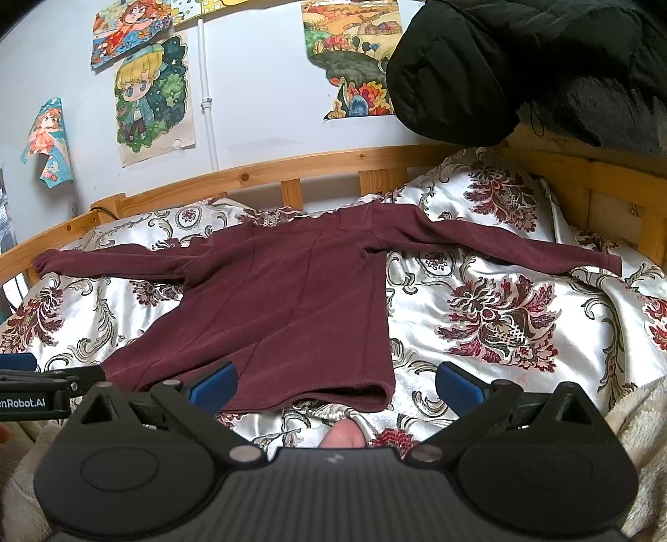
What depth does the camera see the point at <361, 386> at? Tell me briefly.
I'd estimate 303mm.
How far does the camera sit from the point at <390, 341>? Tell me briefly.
Depth: 359mm.
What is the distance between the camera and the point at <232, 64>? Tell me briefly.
Roughly 623mm from the viewpoint.
